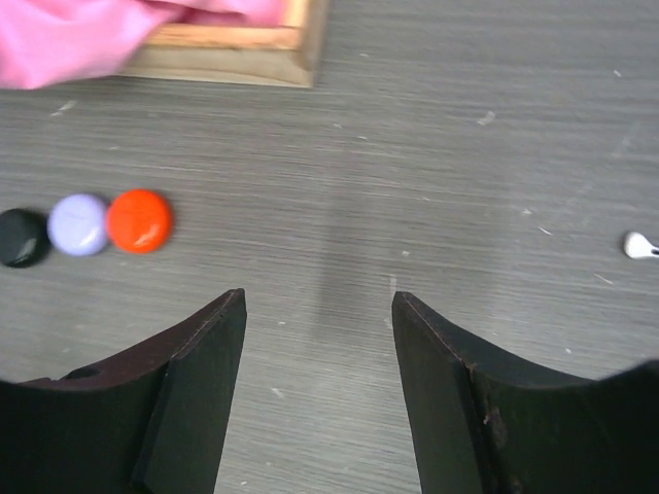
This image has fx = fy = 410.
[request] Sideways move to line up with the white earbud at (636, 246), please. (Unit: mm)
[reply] 204 mm right
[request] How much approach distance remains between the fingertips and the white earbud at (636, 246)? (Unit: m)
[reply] About 0.087 m
